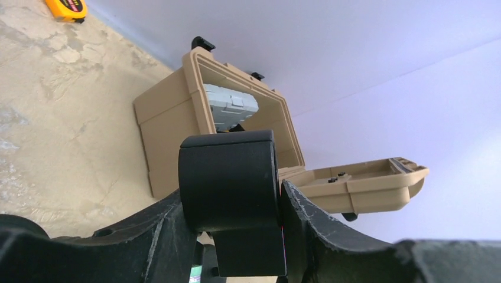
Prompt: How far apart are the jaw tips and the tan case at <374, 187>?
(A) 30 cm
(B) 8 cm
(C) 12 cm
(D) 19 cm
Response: D

